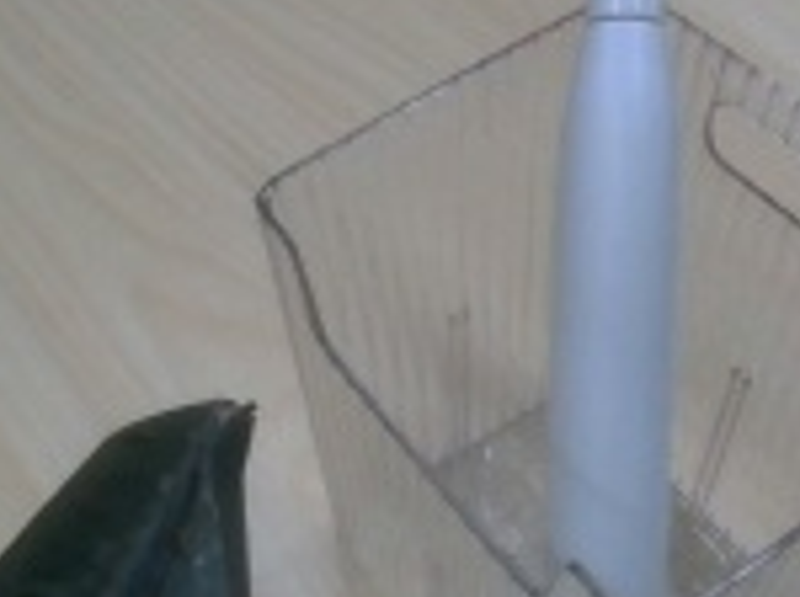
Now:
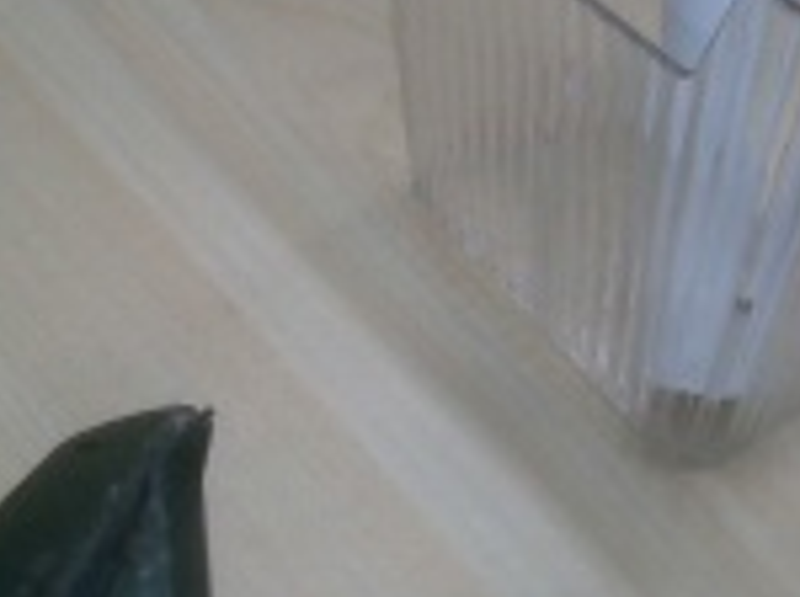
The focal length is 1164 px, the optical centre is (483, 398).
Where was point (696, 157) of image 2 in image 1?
out of view
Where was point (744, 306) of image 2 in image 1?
out of view
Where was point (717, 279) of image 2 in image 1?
out of view
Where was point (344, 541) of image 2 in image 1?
out of view
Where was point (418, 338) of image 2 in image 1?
out of view
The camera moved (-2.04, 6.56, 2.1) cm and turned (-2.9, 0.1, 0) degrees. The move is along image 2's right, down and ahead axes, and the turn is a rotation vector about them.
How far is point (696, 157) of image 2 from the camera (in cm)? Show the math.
In image 1: out of view, so can't triangulate
Estimated depth ≈ 16.6 cm
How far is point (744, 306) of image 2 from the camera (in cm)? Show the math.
In image 1: out of view, so can't triangulate
Estimated depth ≈ 18.1 cm
